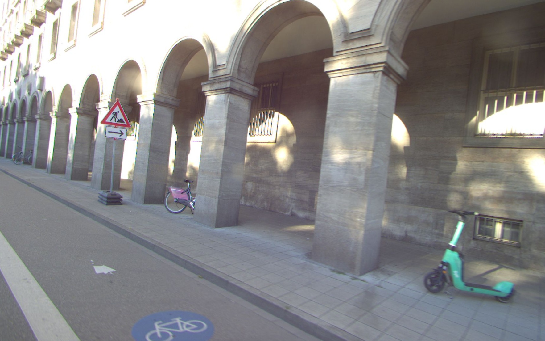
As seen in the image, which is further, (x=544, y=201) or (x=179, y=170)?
(x=179, y=170)

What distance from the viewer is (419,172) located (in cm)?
746

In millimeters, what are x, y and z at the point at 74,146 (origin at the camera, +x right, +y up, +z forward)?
(-9305, 1065, 14392)

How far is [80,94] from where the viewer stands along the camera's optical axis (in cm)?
1434

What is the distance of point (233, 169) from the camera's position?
732cm

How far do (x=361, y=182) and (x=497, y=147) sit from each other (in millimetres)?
3789

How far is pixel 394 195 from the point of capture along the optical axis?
7.81 m

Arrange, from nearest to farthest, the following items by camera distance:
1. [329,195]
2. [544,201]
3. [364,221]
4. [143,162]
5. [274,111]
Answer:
1. [364,221]
2. [329,195]
3. [544,201]
4. [143,162]
5. [274,111]

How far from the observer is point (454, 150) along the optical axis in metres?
6.99

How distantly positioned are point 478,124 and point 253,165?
701 centimetres

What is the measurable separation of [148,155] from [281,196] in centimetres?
439

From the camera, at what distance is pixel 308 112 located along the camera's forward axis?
32.2ft

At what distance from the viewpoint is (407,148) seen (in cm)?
768

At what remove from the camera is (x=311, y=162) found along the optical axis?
957 centimetres

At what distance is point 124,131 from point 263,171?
15.2 ft

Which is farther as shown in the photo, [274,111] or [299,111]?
[274,111]

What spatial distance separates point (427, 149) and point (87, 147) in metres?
14.7

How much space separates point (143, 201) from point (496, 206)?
9.32 meters

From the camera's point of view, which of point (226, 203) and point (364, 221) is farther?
point (226, 203)

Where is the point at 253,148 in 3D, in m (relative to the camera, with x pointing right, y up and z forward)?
(-0.70, 0.80, 11.30)

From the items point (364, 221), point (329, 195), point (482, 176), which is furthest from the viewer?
point (482, 176)

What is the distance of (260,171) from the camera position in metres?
11.0

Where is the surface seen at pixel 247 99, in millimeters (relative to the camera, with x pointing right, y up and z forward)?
(-612, 1668, 7529)
